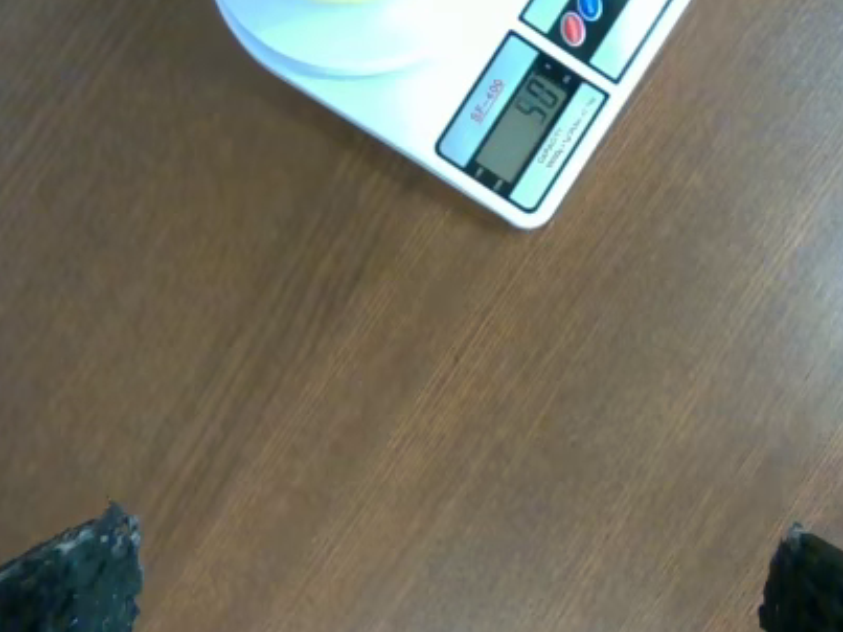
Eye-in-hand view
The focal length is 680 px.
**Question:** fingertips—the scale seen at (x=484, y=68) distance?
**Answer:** I estimate 0.266 m.

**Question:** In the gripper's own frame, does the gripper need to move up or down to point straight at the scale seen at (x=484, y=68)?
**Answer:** It's up.

